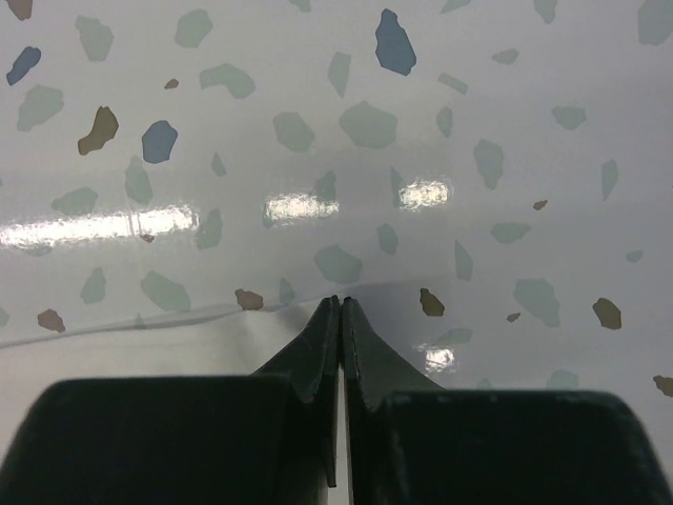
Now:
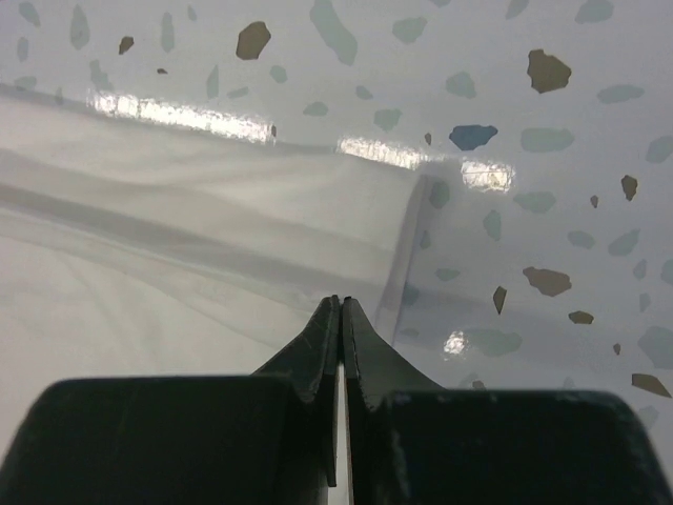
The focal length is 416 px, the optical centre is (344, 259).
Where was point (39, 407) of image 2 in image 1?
on the gripper
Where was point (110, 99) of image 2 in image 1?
out of view
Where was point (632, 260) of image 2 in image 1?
out of view
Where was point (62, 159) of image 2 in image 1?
out of view
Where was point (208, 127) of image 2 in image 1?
out of view
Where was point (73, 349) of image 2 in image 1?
out of view
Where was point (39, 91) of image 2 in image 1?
out of view
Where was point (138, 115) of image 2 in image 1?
out of view
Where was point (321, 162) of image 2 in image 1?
out of view
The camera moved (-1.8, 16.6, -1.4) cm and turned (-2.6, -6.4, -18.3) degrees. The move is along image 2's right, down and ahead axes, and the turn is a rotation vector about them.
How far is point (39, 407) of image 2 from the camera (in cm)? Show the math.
Match in image 1: it moves with the camera, so can't triangulate
Depth ~ 3.3 cm
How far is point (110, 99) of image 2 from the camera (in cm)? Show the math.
Match in image 1: out of view, so can't triangulate
Depth ~ 21.0 cm
